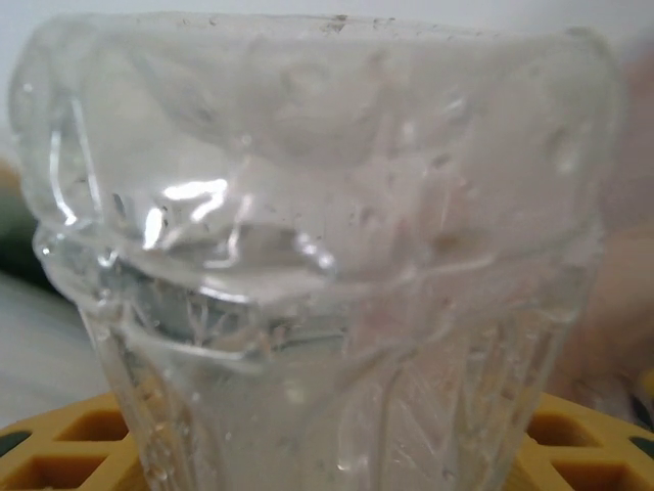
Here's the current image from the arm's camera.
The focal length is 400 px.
For this image, determine the depth of the point at (x=604, y=306).
Answer: about 0.298 m
For this image, determine the depth of the point at (x=622, y=189).
Answer: about 0.227 m
For this image, determine the depth of the point at (x=602, y=322).
Answer: about 0.311 m
For this image, determine the depth of the point at (x=640, y=177).
Answer: about 0.220 m
For this image, determine the depth of the point at (x=450, y=28).
Answer: about 0.362 m
